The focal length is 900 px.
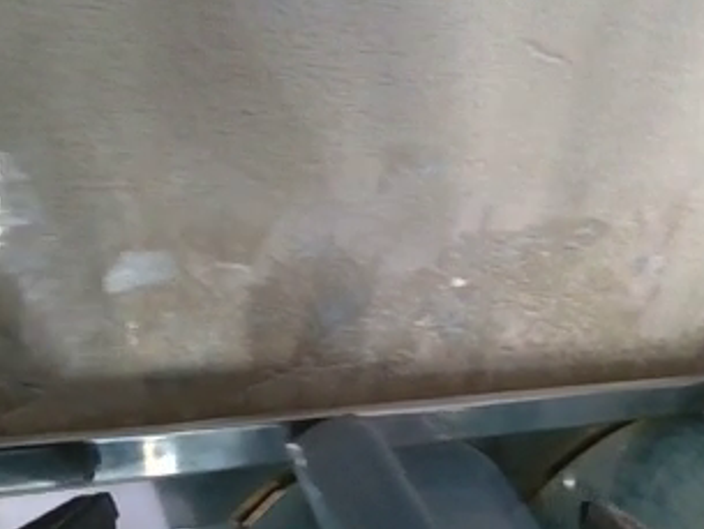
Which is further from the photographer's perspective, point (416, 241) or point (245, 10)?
point (416, 241)

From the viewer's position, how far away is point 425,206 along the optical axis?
0.166 metres

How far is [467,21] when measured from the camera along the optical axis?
0.148 meters

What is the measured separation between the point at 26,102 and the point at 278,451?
3.06 inches

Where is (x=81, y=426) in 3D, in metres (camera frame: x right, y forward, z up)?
(-0.048, 0.160, -0.029)

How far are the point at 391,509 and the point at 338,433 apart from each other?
0.019 metres

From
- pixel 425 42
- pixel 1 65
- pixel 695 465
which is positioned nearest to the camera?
pixel 1 65

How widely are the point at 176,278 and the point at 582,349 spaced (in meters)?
0.106

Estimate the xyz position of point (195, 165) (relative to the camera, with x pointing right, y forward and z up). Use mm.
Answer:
(-24, 142, 15)

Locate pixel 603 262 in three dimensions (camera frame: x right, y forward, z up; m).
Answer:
(0.056, 0.198, 0.000)

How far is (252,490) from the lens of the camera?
0.616 ft

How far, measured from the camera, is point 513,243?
18.2 cm

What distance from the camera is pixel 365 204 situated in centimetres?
16.0

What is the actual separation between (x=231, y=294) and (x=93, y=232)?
0.028 m

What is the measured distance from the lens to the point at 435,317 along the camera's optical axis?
18.4cm

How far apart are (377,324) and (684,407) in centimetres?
10.2

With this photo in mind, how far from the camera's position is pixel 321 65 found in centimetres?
14.2

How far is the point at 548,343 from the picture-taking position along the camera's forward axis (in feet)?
0.677

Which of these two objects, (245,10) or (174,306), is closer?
(245,10)

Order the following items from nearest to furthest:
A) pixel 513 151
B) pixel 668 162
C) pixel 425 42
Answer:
pixel 425 42 → pixel 513 151 → pixel 668 162

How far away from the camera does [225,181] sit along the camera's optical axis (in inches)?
5.73

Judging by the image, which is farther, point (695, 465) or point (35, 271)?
point (695, 465)

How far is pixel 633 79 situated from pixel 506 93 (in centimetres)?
2.9
